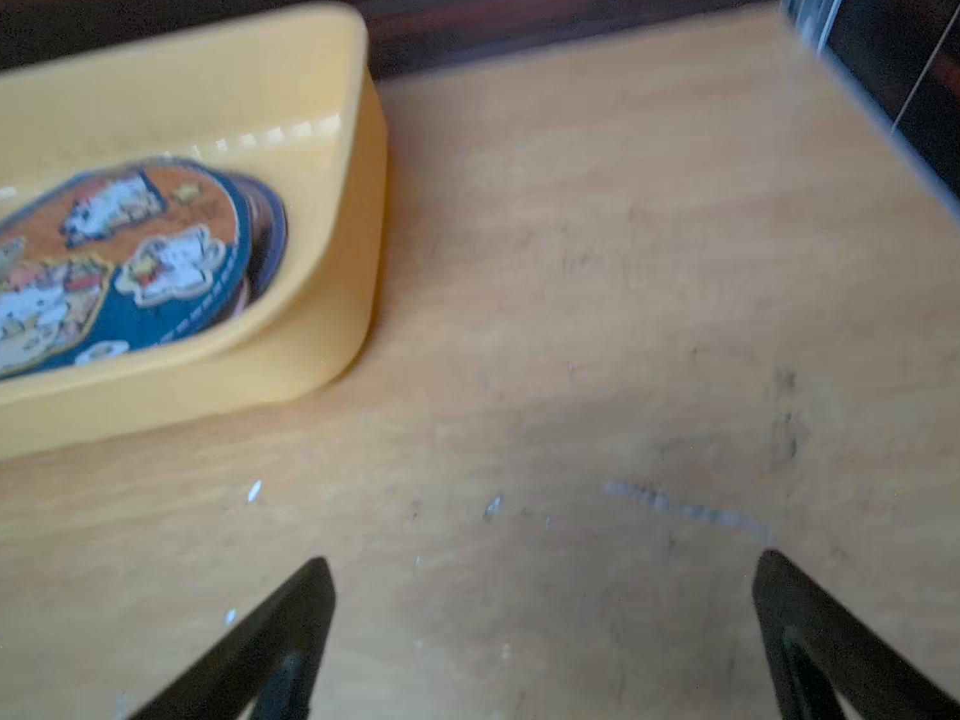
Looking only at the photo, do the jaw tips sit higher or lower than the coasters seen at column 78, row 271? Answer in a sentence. In the photo, the jaw tips appear lower than the coasters seen at column 78, row 271.
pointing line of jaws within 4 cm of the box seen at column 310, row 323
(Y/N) N
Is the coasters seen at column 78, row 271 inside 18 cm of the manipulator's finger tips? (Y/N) N
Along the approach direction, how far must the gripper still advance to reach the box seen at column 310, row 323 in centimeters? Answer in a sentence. The approach-axis offset between the TCP and the box seen at column 310, row 323 is 9.1 cm.
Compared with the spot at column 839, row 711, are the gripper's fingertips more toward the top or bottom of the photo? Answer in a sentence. The gripper's fingertips are closer to the top edge than the spot at column 839, row 711.
